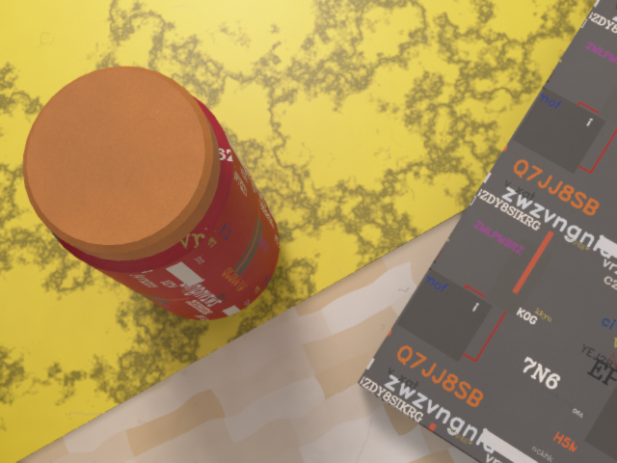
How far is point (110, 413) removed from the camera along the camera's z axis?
1.342 ft

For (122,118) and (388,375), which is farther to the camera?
(388,375)

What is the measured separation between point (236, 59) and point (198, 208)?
0.167 metres

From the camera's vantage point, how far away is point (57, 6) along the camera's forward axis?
0.451m

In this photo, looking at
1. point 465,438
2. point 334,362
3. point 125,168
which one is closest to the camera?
point 125,168

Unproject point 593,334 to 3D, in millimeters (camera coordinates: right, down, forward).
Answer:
(108, 39, 374)

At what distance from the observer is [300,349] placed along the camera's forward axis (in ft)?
1.334

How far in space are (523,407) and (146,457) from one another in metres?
0.153

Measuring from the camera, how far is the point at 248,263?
359 millimetres

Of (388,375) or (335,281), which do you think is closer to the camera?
(388,375)

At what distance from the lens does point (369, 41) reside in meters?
0.431

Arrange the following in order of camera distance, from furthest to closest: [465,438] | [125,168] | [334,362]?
[334,362], [465,438], [125,168]

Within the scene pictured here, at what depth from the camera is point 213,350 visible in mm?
409

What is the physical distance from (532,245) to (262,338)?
0.116 meters

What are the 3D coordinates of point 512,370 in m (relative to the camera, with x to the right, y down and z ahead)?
(0.077, 0.053, 0.374)

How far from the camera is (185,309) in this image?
14.72 inches

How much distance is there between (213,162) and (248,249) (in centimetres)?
6.9

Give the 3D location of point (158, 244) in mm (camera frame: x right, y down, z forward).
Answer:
(-43, 4, 283)

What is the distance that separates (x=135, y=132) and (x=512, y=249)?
167 mm

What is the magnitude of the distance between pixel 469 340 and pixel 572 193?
0.232 feet

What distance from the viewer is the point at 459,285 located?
384 millimetres

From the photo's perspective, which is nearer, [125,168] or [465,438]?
[125,168]

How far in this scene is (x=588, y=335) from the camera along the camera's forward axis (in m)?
0.374
